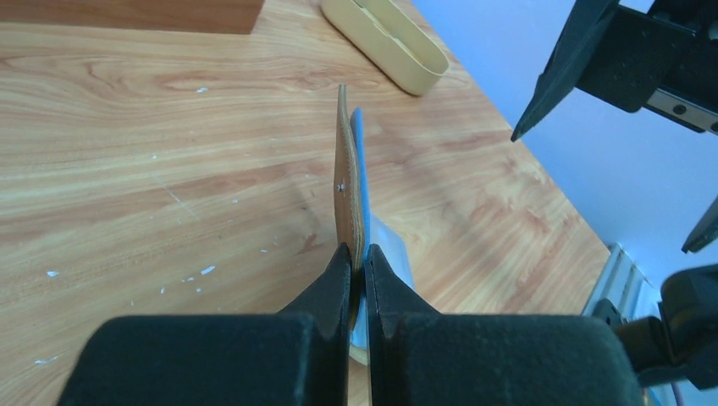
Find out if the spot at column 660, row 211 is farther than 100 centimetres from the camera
No.
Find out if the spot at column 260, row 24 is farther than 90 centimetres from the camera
No.
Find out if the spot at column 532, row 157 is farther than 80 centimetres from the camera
No.
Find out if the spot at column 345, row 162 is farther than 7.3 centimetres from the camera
Yes.
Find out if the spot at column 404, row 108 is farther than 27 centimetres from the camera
Yes.
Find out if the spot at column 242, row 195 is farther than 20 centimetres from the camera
Yes.
